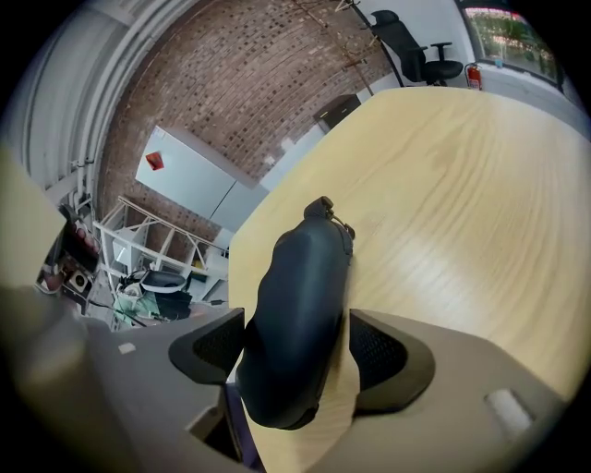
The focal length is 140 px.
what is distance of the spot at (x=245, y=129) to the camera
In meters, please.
It's about 1.296m away.
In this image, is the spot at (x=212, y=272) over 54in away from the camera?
Yes
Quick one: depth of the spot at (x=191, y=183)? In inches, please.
Depth: 40.0in.
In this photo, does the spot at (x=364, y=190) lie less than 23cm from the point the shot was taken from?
Yes
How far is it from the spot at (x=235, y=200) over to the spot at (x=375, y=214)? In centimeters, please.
Around 136.5cm.
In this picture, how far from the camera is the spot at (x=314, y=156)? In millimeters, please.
269mm, roughly.
